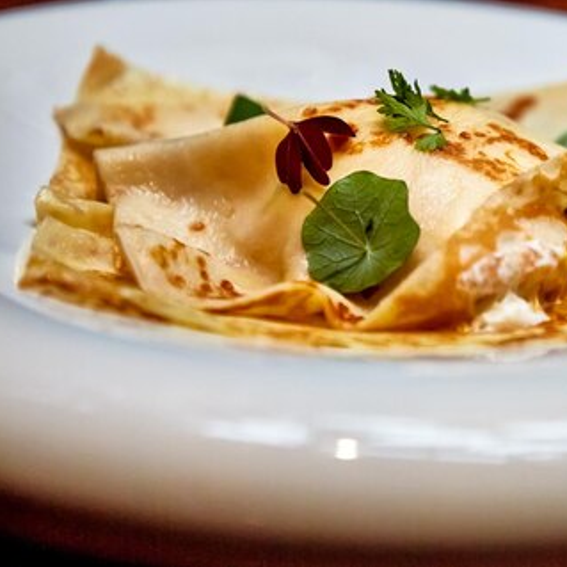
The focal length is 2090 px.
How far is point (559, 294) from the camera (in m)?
0.40
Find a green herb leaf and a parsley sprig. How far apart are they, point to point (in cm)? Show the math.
Green herb leaf: at (359, 231), depth ≈ 40.1 cm
Parsley sprig: at (411, 112), depth ≈ 42.7 cm
Difference across the image ≈ 2.5 cm
Depth difference = 42.7 - 40.1 = 2.6 cm
Total distance = √(difference across the image² + depth difference²) = √(2.5² + 2.6²) = 3.6 cm
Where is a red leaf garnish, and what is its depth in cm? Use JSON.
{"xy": [308, 150], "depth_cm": 41.9}
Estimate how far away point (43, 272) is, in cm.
36.4
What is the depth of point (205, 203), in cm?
43.5
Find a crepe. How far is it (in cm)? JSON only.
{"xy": [468, 210], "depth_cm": 41.1}
